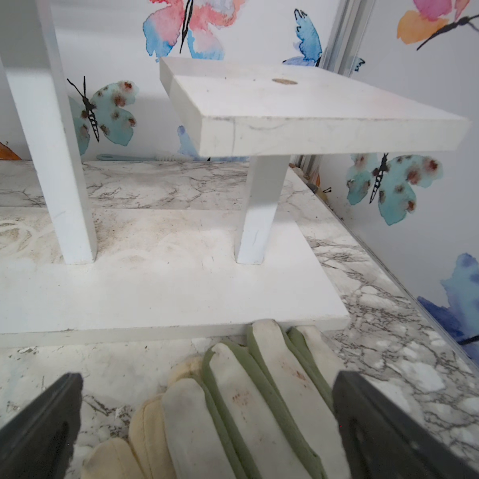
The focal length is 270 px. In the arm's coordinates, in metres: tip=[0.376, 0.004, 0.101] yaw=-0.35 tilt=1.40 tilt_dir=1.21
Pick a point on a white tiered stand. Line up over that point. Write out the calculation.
White tiered stand: at (66, 290)
Where the gripper would land: (190, 466)
Offset right in the picture: about -0.107 m
Offset up in the picture: about 0.107 m
Picture right, in the arm's axes = (cos(yaw), sin(yaw)) = (cos(-0.35), sin(-0.35)) = (0.939, -0.343)
Picture up, in the arm's axes = (-sin(yaw), cos(yaw)) = (0.343, 0.939)
Move = offset right * picture right + offset up * picture up = -0.107 * (0.939, -0.343) + 0.107 * (0.343, 0.939) = (-0.064, 0.137) m
Goal = tip + move = (0.376, 0.004) + (-0.064, 0.137) = (0.312, 0.141) m
Distance to move = sqrt((-0.064)^2 + 0.137^2) = 0.151 m
Lined up before moving (within 0.02 m)? 0.151 >= 0.02, so no
